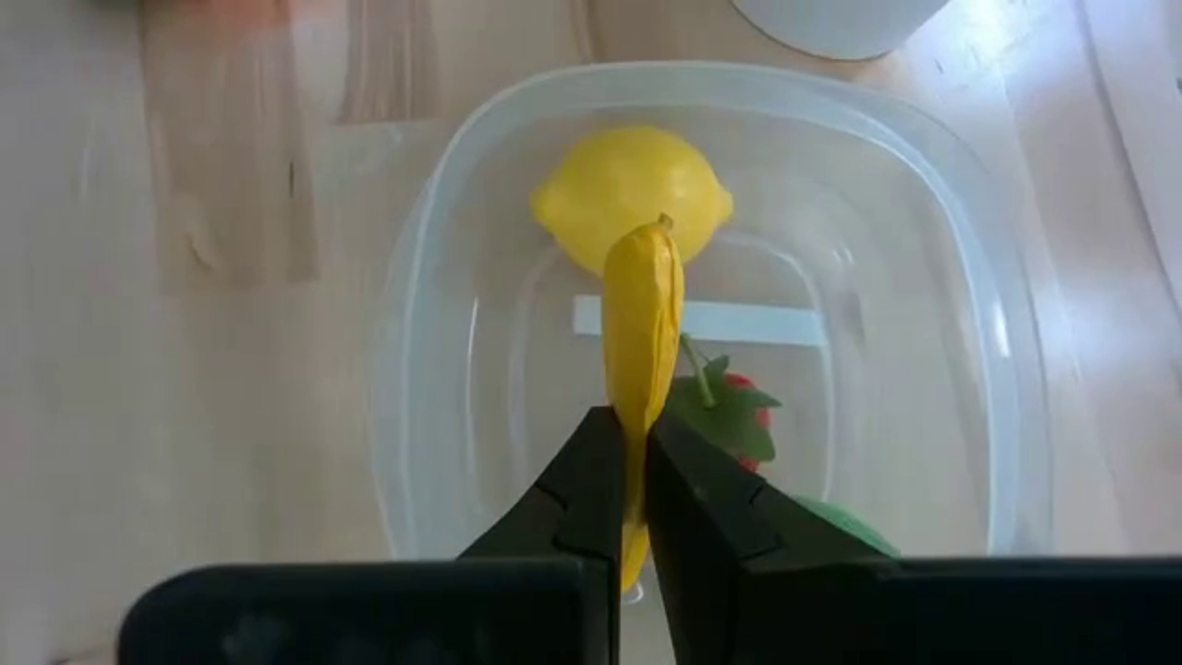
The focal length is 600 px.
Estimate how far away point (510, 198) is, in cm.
19.0
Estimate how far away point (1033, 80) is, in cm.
24.0
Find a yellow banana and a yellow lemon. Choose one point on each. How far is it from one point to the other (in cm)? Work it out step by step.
Yellow banana: at (641, 266), depth ≈ 9.8 cm
Yellow lemon: at (634, 176), depth ≈ 15.4 cm
Difference in the image plane ≈ 2.9 cm
Depth difference = 15.4 - 9.8 = 5.6 cm
Straight-line distance = √(difference in the image plane² + depth difference²) = √(2.9² + 5.6²) = 6.3 cm
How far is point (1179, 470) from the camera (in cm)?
22.5
